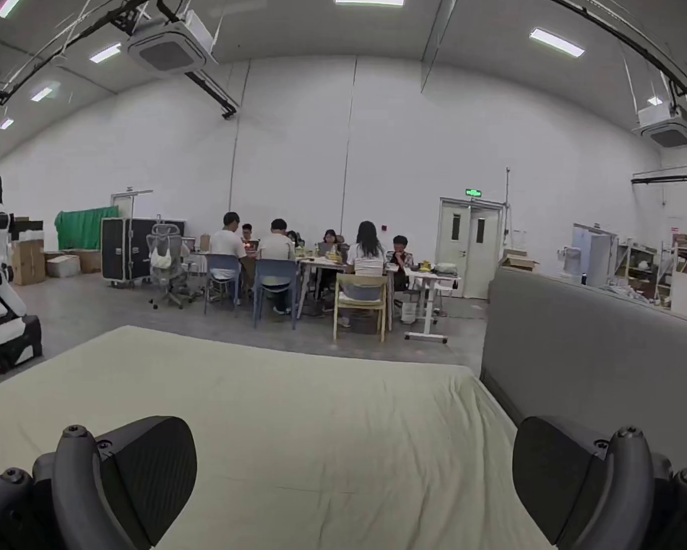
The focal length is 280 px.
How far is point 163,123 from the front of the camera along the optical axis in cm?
609.2

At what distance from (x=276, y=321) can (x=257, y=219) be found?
3.461 meters

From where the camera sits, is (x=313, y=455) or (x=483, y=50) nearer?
(x=313, y=455)

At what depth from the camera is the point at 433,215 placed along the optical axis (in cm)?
601.5

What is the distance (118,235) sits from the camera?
426.0 cm

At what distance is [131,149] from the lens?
623.6 centimetres

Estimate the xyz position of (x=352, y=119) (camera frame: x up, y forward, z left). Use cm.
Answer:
(349.8, 584.0, -16.8)

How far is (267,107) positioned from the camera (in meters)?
5.914

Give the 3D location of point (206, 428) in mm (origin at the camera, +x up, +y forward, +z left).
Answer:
(-459, 721, 421)

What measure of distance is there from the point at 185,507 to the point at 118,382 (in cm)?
68.1

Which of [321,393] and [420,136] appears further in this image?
[420,136]

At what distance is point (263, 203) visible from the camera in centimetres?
622.2

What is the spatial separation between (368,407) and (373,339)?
7.580ft

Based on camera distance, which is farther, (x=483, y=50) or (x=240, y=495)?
(x=483, y=50)

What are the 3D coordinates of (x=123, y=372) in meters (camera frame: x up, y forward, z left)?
(-0.396, 0.922, 0.928)

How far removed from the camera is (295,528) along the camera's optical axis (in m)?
0.426

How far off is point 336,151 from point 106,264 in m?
5.373

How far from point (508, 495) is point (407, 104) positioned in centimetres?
692.7

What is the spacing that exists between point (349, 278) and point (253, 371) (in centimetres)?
194.0

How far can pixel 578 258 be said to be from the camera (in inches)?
147.80

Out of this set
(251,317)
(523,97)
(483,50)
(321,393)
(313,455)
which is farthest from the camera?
(523,97)

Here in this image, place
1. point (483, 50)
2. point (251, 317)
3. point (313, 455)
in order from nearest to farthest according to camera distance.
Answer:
point (313, 455) < point (251, 317) < point (483, 50)

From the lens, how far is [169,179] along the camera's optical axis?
6291mm
